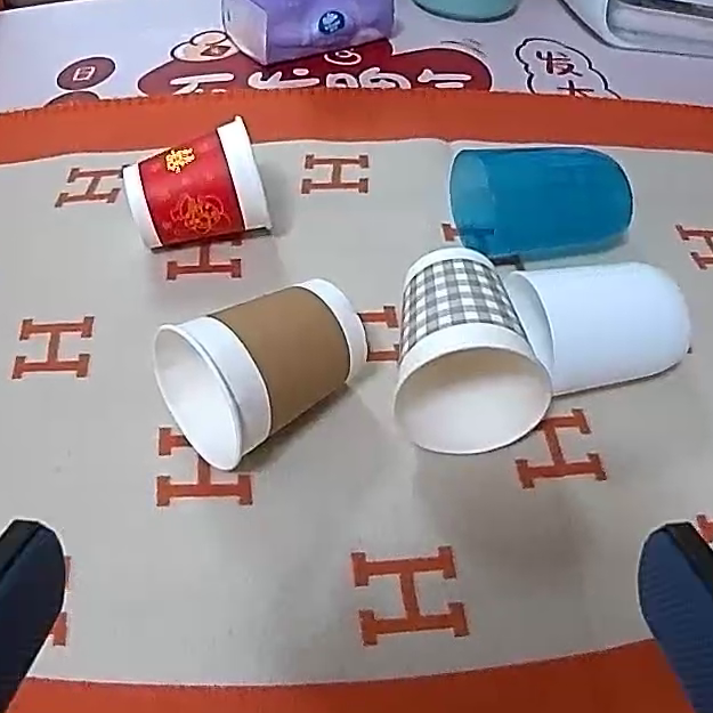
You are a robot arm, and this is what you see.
1. Suppose the camera were aimed squarely at the purple tissue pack at (x=309, y=13). Which way, right or left, should it pan to center the blue plastic cup at (x=539, y=200)?
right
2. A robot computes the horizontal offset from the blue plastic cup at (x=539, y=200) to the purple tissue pack at (x=309, y=13) in image pixels, with x increasing rightward. Is that offset positive or negative?
negative
3. Drag the grey checked paper cup at (x=464, y=355) horizontally toward the nearest side edge of the frame. Which of its sides is at the front, right or left?
right
4. Of the two sideways gaps around the grey checked paper cup at (x=464, y=355), is the gap to the left border the smaller one?
no
5. Suppose the brown-sleeved paper cup at (x=256, y=366) stays put and the white cup at (x=608, y=323) gets nudged away from it. Seen from the camera, does the white cup at (x=608, y=323) slide right or left?
right
6. With view-space z negative in front of the camera, would the red paper cup at (x=196, y=200) or the purple tissue pack at (x=309, y=13) have a z of smaller magnitude? Answer the red paper cup at (x=196, y=200) or the purple tissue pack at (x=309, y=13).
the red paper cup
